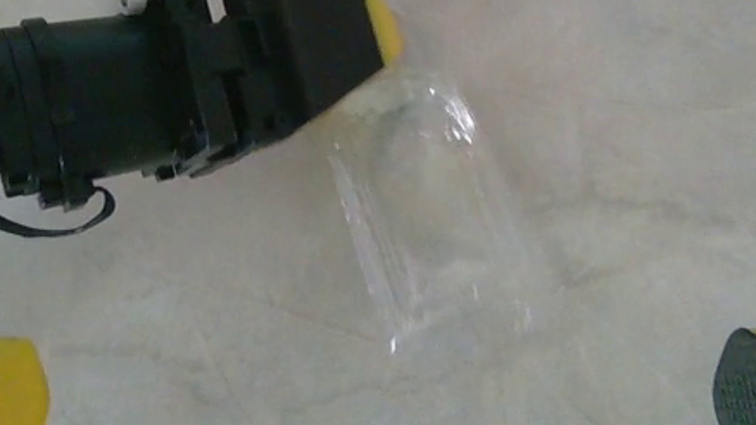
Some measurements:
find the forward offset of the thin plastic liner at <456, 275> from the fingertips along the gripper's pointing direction 15.6 centimetres
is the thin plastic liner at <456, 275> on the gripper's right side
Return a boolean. true
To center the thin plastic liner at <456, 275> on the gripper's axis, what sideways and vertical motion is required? right: 3.4 centimetres / down: 11.2 centimetres
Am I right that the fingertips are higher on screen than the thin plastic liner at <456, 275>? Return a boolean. false
